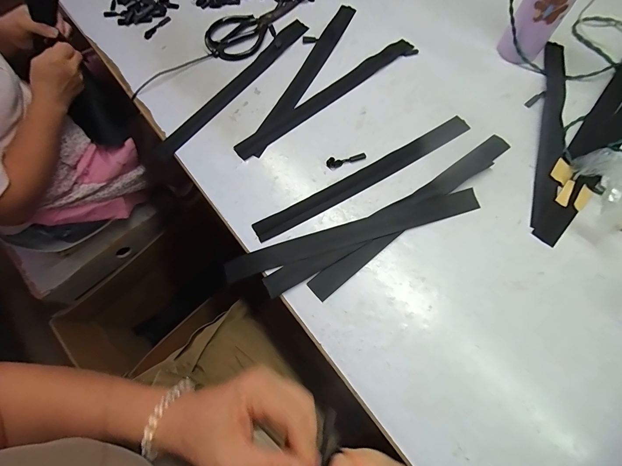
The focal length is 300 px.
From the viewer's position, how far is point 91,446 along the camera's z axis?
20.9 cm

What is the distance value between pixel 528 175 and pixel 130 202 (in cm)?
80.5

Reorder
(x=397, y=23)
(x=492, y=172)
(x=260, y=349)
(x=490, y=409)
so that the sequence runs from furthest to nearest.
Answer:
(x=397, y=23) → (x=260, y=349) → (x=492, y=172) → (x=490, y=409)

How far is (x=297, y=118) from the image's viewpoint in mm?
485

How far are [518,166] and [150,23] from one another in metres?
0.677

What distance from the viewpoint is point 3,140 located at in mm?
505

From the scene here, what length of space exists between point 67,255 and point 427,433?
0.819 m

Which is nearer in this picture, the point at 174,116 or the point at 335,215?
the point at 335,215

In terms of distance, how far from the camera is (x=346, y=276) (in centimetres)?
39.0

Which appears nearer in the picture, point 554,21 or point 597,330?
point 597,330

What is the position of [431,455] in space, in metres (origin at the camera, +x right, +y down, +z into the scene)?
(0.126, 0.233, 0.318)

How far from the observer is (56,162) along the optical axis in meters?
0.567

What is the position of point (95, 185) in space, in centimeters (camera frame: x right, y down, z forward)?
(-43.7, -9.5, 61.7)

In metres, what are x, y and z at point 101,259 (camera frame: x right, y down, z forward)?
(-0.516, 0.066, 0.752)

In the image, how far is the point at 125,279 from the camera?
835 mm

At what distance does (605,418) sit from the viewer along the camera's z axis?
1.081 feet

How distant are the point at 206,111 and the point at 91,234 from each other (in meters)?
0.464

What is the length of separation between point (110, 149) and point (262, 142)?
1.226 ft

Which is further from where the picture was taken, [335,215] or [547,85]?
[547,85]

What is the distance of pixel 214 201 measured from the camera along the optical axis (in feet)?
1.440

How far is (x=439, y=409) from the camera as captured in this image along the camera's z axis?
331 mm

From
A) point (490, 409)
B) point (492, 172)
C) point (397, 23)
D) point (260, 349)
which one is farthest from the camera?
point (397, 23)

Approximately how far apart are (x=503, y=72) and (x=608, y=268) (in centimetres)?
33.3
